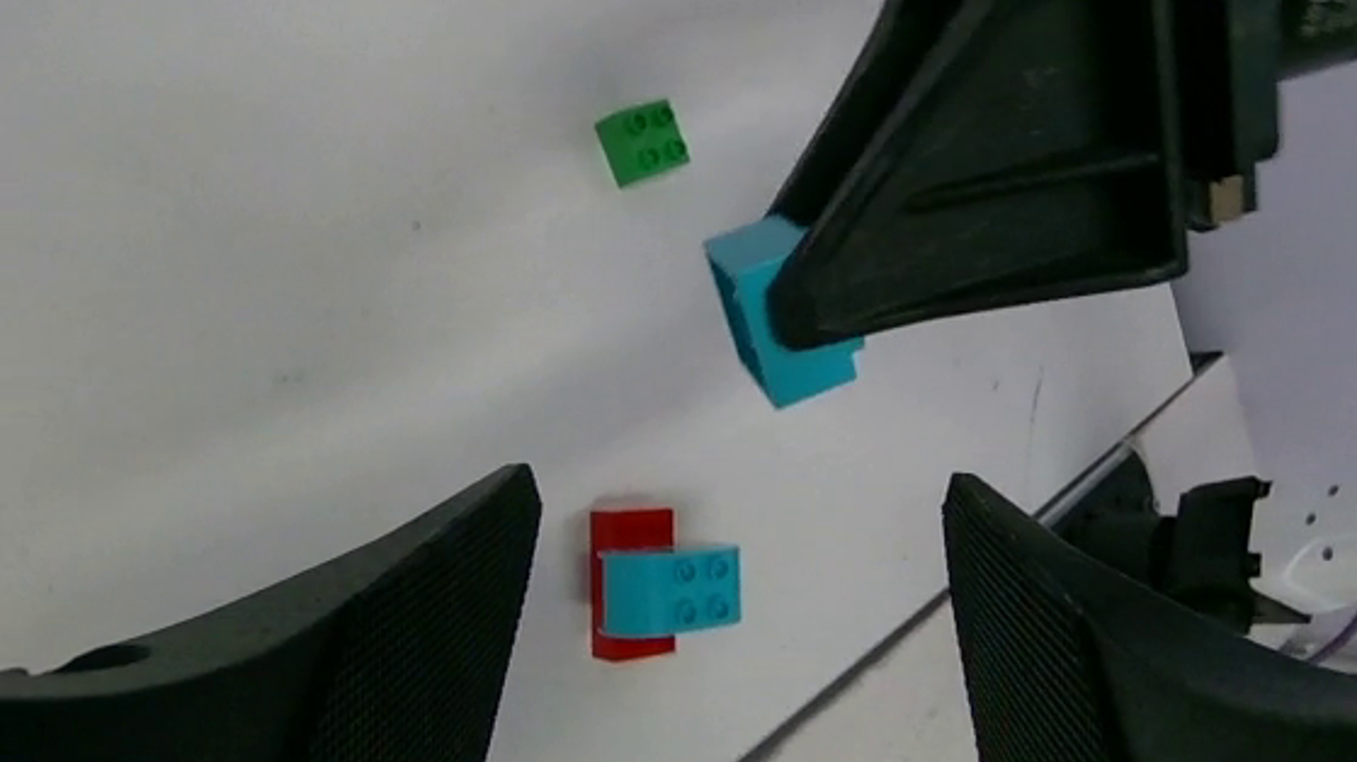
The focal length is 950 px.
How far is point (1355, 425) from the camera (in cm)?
77.8
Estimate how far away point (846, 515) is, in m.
0.517
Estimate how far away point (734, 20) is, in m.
0.496
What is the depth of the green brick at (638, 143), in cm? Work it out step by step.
True size: about 3.5 cm
Edge pixels: (608, 155), (678, 128)
Size in the image = sqrt((678 - 608)^2 + (155 - 128)^2) = 75 px
Depth = focal length * true size / size in the image = 950 * 3.5 / 75 = 44.3 cm
